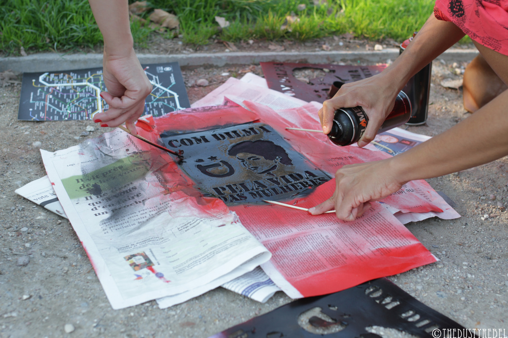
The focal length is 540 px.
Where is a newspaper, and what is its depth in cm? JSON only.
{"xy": [291, 182], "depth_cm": 99.4}
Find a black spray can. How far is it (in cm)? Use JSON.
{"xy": [417, 90], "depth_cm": 121.0}
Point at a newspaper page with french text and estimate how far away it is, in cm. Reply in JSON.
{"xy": [147, 220], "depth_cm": 88.0}
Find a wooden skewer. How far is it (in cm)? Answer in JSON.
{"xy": [293, 206], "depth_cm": 91.7}
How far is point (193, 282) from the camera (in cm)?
78.6
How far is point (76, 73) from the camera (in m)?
1.309
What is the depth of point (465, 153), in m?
0.716
